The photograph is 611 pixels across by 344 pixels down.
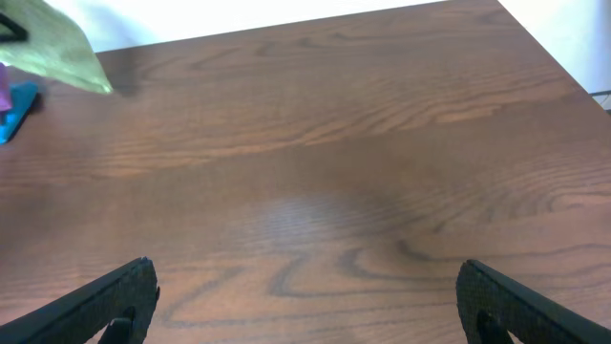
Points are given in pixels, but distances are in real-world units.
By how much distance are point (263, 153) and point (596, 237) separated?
0.47 meters

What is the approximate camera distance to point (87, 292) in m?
0.07

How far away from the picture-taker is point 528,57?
58.3 cm

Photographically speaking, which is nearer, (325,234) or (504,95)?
(325,234)

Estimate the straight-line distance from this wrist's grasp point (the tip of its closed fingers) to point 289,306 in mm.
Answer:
305

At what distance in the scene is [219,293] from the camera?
0.38 metres

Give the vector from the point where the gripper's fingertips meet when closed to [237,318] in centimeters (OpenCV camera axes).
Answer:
(-7.8, 14.2, 27.2)

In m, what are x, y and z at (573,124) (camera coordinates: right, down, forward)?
(0.433, -0.073, 0.491)

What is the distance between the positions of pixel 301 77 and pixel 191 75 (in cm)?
21.9

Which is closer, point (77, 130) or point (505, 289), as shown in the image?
point (505, 289)

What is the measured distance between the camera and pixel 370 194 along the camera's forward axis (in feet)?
1.46

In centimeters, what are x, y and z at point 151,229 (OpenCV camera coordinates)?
(-21.4, 8.4, 43.7)

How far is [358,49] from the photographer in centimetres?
62.6

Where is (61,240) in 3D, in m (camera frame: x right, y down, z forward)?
(-0.343, 0.099, 0.436)

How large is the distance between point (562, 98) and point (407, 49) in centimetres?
28.0

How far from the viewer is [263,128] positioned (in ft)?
1.72

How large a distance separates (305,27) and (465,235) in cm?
52.8

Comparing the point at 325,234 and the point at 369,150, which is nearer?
the point at 325,234

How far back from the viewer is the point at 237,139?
20.31 inches

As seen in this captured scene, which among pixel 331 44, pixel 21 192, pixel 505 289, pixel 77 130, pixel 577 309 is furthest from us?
pixel 331 44

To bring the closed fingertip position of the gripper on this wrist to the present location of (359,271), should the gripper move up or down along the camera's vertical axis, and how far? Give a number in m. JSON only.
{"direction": "down", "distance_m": 0.092}

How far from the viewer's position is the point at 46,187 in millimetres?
487

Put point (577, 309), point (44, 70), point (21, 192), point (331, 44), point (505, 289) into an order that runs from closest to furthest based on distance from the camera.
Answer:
point (505, 289)
point (577, 309)
point (44, 70)
point (21, 192)
point (331, 44)

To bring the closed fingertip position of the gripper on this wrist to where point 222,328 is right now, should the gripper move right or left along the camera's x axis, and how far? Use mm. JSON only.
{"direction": "left", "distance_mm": 94}

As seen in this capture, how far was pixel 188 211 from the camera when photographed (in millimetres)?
448

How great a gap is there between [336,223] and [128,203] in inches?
12.26

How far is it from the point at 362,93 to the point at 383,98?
0.127ft
